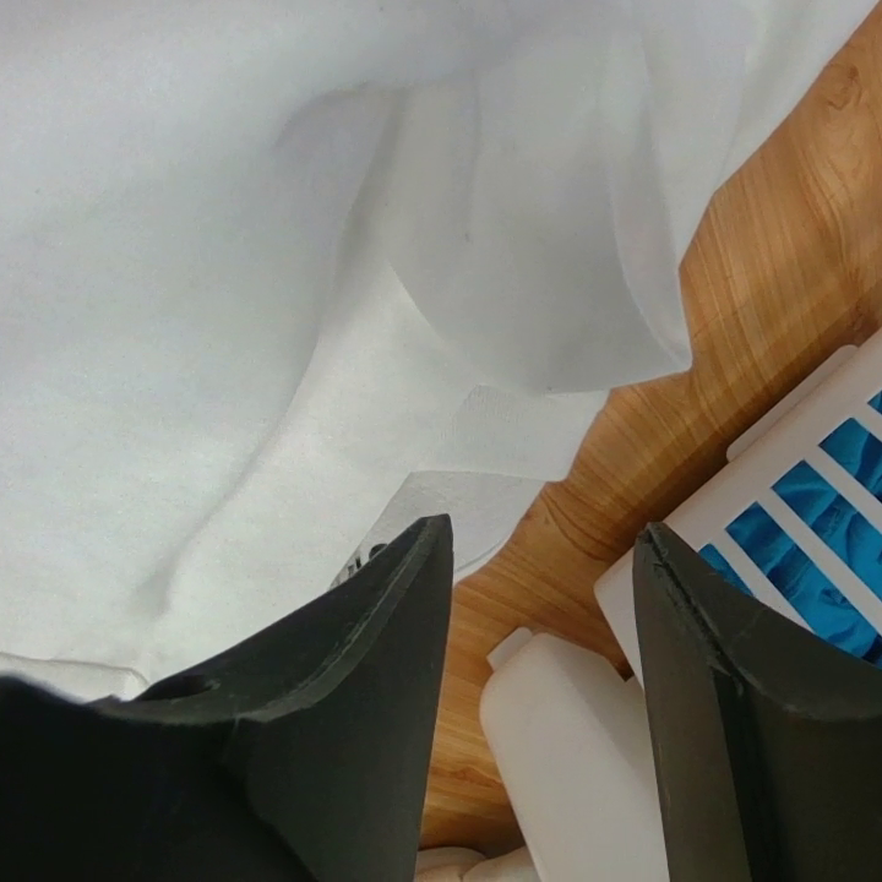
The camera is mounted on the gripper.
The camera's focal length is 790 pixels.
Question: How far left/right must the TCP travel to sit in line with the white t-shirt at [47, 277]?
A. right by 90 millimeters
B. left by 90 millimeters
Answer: B

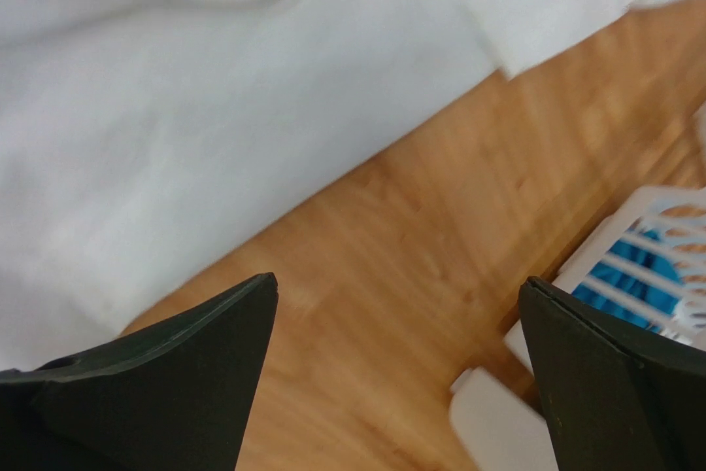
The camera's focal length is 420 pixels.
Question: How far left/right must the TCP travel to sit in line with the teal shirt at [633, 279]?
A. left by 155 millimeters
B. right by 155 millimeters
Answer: B

